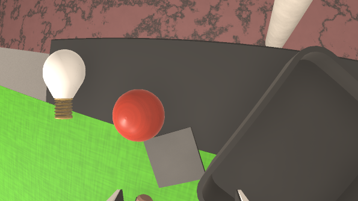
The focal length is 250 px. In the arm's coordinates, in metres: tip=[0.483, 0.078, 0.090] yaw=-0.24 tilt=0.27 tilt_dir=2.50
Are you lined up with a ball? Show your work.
Ball: pixel (138, 115)
Where the gripper would land: (203, 164)
Offset right in the image ≈ -0.053 m
Offset up in the image ≈ 0.060 m
Image right, in the arm's axes = (cos(yaw), sin(yaw)) = (cos(-0.24), sin(-0.24)) = (0.971, -0.238)
Image up, in the arm's axes = (-sin(yaw), cos(yaw)) = (0.238, 0.971)
Move = offset right × image right + offset up × image up = -0.053 × (0.971, -0.238) + 0.060 × (0.238, 0.971) = (-0.037, 0.071) m
New position = tip + move = (0.483, 0.078) + (-0.037, 0.071) = (0.446, 0.149) m
Distance to move = √((-0.037)² + 0.071²) = 0.080 m
Lined up (within 0.02 m)? 0.080 ≥ 0.02, so no
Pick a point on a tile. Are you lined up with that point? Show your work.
Tile: pixel (175, 158)
Where the gripper would land: (203, 164)
Offset right in the image ≈ -0.032 m
Offset up in the image ≈ 0.006 m
Image right, in the arm's axes = (cos(yaw), sin(yaw)) = (cos(-0.24), sin(-0.24)) = (0.971, -0.238)
Image up, in the arm's axes = (-sin(yaw), cos(yaw)) = (0.238, 0.971)
Move = offset right × image right + offset up × image up = -0.032 × (0.971, -0.238) + 0.006 × (0.238, 0.971) = (-0.030, 0.013) m
New position = tip + move = (0.483, 0.078) + (-0.030, 0.013) = (0.453, 0.091) m
Distance to move = √((-0.030)² + 0.013²) = 0.033 m
Lined up (within 0.02 m)? 0.033 ≥ 0.02, so no
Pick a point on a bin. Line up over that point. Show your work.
Bin: pixel (310, 153)
Where the gripper would land: (203, 164)
Offset right in the image ≈ 0.120 m
Offset up in the image ≈ 0.016 m
Image right, in the arm's axes = (cos(yaw), sin(yaw)) = (cos(-0.24), sin(-0.24)) = (0.971, -0.238)
Image up, in the arm's axes = (-sin(yaw), cos(yaw)) = (0.238, 0.971)
Move = offset right × image right + offset up × image up = 0.120 × (0.971, -0.238) + 0.016 × (0.238, 0.971) = (0.120, -0.013) m
New position = tip + move = (0.483, 0.078) + (0.120, -0.013) = (0.603, 0.065) m
Distance to move = √(0.120² + (-0.013)²) = 0.121 m
Lined up before the move (within 0.02 m)? 0.121 ≥ 0.02, so no
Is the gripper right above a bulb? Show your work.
Bulb: pixel (64, 79)
Where the gripper would land: (203, 164)
Offset right in the image ≈ -0.155 m
Offset up in the image ≈ 0.100 m
Image right, in the arm's axes = (cos(yaw), sin(yaw)) = (cos(-0.24), sin(-0.24)) = (0.971, -0.238)
Image up, in the arm's axes = (-sin(yaw), cos(yaw)) = (0.238, 0.971)
Move = offset right × image right + offset up × image up = -0.155 × (0.971, -0.238) + 0.100 × (0.238, 0.971) = (-0.127, 0.134) m
New position = tip + move = (0.483, 0.078) + (-0.127, 0.134) = (0.356, 0.212) m
Distance to move = √((-0.127)² + 0.134²) = 0.185 m
Lined up (within 0.02 m)? 0.185 ≥ 0.02, so no
